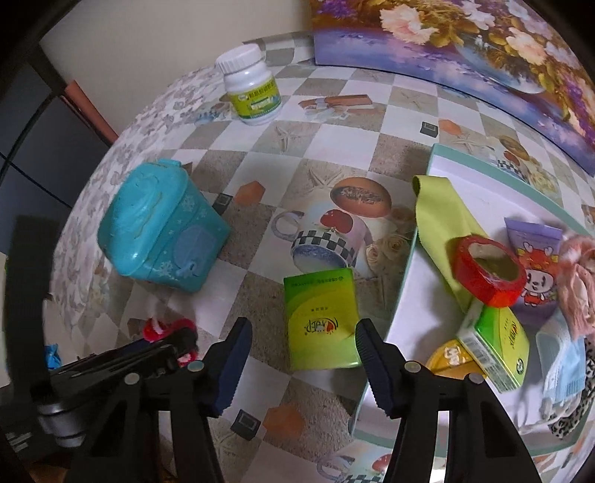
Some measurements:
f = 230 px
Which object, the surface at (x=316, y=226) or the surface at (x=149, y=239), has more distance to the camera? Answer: The surface at (x=316, y=226).
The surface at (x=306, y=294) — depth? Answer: Approx. 14.6 centimetres.
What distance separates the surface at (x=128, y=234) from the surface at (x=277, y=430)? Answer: Approx. 17.3 centimetres.
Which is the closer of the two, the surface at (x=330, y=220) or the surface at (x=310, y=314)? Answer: The surface at (x=310, y=314).
